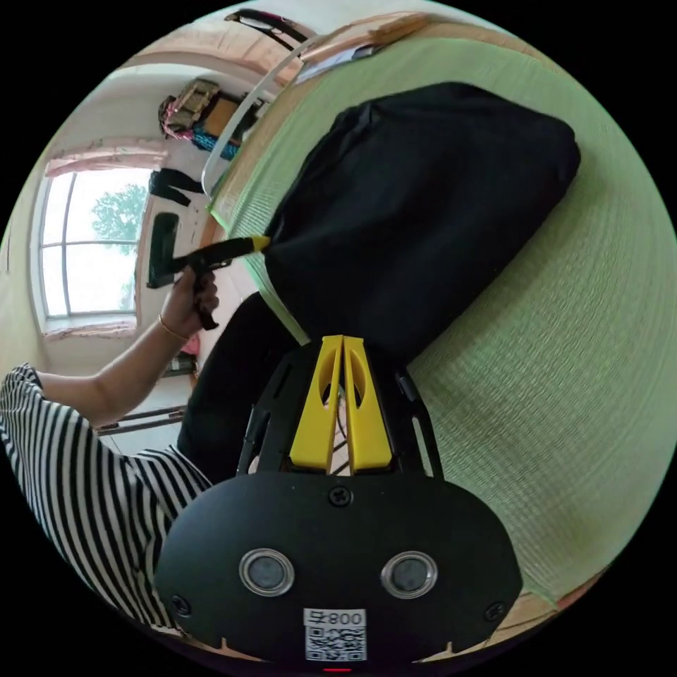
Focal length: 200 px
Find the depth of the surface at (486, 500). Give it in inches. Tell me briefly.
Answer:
6.1 inches, roughly.
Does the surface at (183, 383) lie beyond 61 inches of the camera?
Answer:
yep
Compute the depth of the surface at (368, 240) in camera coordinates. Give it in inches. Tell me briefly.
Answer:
Around 8.8 inches.
